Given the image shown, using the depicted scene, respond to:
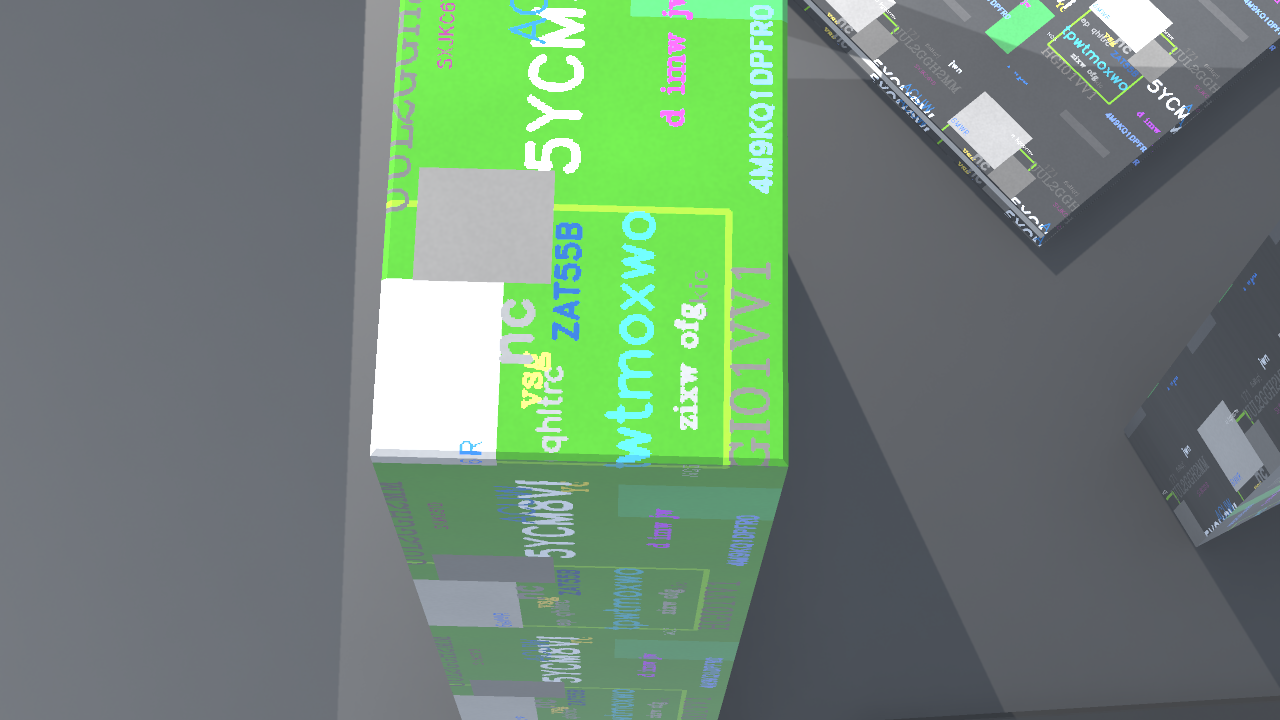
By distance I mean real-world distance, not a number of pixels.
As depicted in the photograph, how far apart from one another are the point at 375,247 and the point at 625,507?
1.026 feet

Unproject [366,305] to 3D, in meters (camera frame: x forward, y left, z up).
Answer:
(0.599, 0.076, 0.015)

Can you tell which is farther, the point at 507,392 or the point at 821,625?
the point at 821,625

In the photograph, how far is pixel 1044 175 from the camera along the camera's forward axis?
604mm

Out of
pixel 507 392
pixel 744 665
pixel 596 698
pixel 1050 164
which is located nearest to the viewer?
pixel 507 392

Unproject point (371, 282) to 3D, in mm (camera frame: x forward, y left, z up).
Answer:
(601, 75, 22)

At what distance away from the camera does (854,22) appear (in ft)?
2.033

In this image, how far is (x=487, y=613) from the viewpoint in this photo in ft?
1.213

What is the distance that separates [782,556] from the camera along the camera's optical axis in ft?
1.891

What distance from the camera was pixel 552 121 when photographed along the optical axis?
0.983 ft

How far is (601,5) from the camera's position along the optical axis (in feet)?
1.004

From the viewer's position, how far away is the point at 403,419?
11.21 inches

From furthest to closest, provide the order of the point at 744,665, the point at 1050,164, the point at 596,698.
the point at 1050,164 > the point at 744,665 > the point at 596,698

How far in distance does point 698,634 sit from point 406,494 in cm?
9.7

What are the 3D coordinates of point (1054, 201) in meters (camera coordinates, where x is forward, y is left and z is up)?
(0.602, -0.116, 0.044)

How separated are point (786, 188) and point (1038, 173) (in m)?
0.322

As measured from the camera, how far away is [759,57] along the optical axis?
0.304 meters

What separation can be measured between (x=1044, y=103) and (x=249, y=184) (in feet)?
0.745

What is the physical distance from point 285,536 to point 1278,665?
26.6cm

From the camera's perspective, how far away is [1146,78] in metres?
0.615

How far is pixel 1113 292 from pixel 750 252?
332 mm

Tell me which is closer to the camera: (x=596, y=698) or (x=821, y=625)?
(x=596, y=698)
